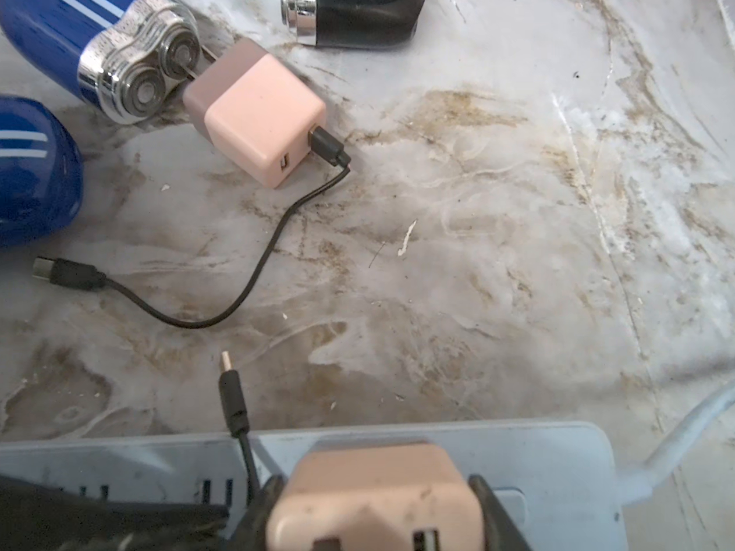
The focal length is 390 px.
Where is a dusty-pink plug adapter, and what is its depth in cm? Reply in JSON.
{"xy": [259, 114], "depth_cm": 16.0}
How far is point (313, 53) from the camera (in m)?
0.202
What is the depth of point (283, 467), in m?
0.111
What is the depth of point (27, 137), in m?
0.141
